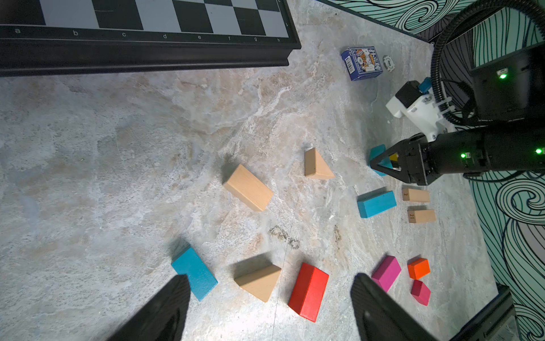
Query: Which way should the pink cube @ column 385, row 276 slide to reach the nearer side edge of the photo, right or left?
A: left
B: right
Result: B
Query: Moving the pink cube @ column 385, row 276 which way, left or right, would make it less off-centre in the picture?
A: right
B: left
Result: B
